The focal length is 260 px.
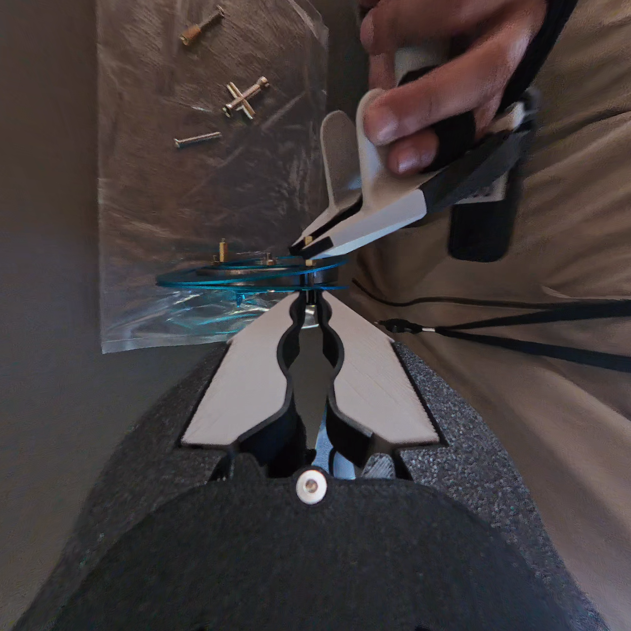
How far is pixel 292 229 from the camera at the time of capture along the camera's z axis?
0.256 m

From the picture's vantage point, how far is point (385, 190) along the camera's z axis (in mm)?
132

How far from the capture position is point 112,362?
18.4 cm

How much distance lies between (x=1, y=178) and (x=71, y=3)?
111mm

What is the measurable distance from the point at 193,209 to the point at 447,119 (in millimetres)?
175

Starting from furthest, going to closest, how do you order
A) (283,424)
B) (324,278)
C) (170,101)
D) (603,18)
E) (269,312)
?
(603,18)
(170,101)
(324,278)
(269,312)
(283,424)

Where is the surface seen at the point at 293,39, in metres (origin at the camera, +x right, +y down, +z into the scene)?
(-0.020, -0.246, 0.236)

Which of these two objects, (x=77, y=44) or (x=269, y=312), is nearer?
(x=269, y=312)

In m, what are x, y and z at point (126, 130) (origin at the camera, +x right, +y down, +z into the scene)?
(-0.125, -0.123, 0.175)

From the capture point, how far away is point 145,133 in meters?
0.181

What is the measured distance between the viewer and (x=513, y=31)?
107mm

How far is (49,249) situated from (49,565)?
207 mm

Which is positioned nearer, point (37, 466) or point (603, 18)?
point (37, 466)

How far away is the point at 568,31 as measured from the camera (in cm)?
22.8

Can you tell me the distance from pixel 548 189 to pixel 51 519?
0.476m

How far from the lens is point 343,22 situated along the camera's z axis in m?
0.266

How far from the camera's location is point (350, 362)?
86 millimetres

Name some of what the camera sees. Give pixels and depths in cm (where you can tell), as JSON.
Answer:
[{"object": "dark table", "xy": [43, 273], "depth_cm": 16.0}, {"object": "clear plastic bag", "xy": [205, 190]}, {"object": "blue disc assembly", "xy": [222, 277], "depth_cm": 15.1}]
